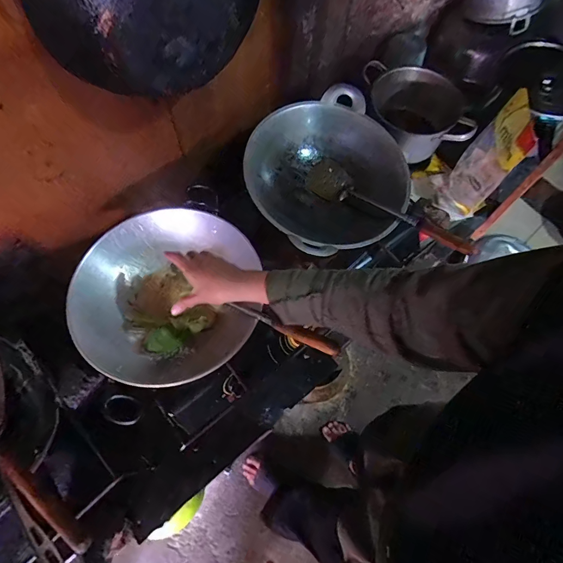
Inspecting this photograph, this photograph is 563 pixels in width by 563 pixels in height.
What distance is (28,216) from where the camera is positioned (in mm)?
664

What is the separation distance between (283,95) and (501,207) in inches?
25.28

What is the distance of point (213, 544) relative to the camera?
122.2 cm

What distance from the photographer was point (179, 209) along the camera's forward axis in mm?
727

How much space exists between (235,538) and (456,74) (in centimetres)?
169.4

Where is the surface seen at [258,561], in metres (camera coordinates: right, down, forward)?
(-0.076, 0.944, 1.216)

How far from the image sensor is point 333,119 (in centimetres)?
81.4

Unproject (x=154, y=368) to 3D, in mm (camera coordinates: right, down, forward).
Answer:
(-227, 155, 645)

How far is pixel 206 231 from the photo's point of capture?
0.74 metres

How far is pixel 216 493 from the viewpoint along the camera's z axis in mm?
1268

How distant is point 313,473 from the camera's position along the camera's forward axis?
124.7 cm

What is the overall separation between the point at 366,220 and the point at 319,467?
912 millimetres

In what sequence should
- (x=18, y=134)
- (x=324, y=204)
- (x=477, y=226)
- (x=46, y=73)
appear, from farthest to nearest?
(x=477, y=226)
(x=324, y=204)
(x=18, y=134)
(x=46, y=73)

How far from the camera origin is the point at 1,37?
1.462 feet

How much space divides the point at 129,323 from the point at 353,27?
0.90 m

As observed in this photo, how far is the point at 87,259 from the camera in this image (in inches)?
26.52

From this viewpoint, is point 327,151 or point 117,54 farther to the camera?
point 327,151

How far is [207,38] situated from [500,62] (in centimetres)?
96.6

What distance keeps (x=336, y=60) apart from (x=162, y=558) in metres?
1.62

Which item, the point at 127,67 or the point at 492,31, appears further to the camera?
the point at 492,31

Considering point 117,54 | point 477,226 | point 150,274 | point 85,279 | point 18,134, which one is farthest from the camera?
point 477,226

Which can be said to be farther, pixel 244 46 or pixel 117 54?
pixel 244 46

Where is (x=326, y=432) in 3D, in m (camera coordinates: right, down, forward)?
(0.170, 0.565, 1.348)
